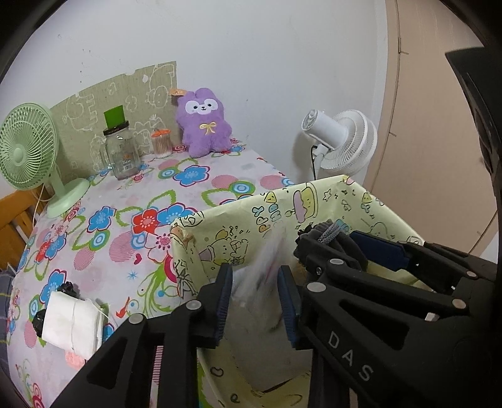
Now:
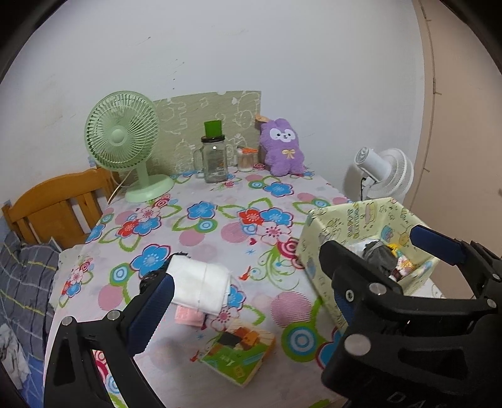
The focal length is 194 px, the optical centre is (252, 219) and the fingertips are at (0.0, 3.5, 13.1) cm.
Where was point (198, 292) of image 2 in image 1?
[70, 336]
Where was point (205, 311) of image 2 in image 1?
[82, 357]
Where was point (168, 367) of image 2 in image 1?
out of view
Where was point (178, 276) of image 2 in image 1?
[53, 318]
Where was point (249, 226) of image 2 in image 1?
[139, 236]
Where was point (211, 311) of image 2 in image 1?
[87, 358]
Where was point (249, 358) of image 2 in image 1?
out of view
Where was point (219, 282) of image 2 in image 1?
[88, 324]
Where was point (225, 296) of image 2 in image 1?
[96, 341]
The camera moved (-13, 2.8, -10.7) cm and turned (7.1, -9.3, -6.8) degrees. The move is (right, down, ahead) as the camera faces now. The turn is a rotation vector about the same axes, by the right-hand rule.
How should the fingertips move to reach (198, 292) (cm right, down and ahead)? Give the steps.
Match in image 1: (70, 336)
Lens distortion: too large to triangulate
Estimated depth ≈ 23.2 cm
Right of the camera ≈ -7.1 cm
Down from the camera ≈ 9.4 cm
Offset = (right, down, depth) − fingertips = (-7.1, 9.4, 23.2) − (0.0, 3.5, 13.1) = (-7.1, 5.9, 10.1) cm
Between the fingers? no
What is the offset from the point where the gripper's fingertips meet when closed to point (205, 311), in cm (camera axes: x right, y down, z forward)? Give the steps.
Match in image 1: (82, 357)
Lens distortion: too large to triangulate
Estimated depth ≈ 22.7 cm
Right of the camera ≈ -6.2 cm
Down from the camera ≈ 12.0 cm
Offset = (right, down, depth) − fingertips = (-6.2, 12.0, 22.7) − (0.0, 3.5, 13.1) = (-6.2, 8.5, 9.6) cm
Between the fingers? no
